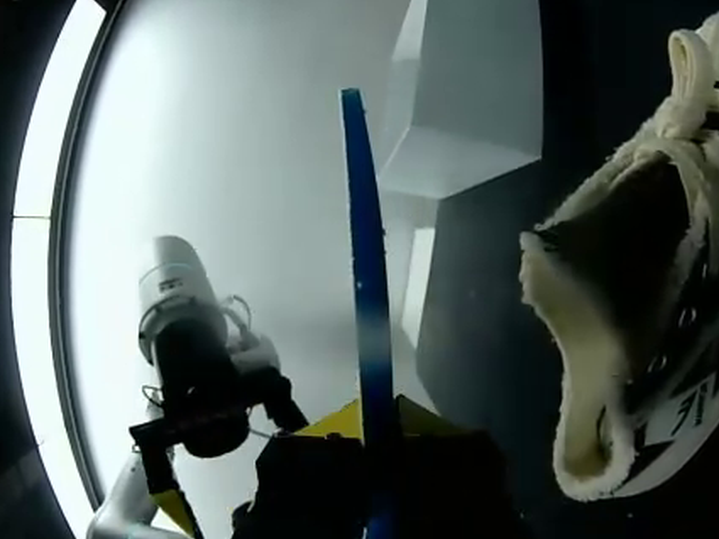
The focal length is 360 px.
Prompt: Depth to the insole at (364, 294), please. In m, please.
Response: 0.093 meters.

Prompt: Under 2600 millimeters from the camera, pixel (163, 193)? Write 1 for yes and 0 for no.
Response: 1

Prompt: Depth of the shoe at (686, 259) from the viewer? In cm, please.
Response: 7.3 centimeters.

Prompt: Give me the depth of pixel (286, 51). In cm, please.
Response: 147.6 centimeters.

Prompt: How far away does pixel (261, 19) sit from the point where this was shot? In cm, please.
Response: 144.2 centimeters.

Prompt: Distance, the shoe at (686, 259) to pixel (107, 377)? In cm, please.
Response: 231.5 centimeters.

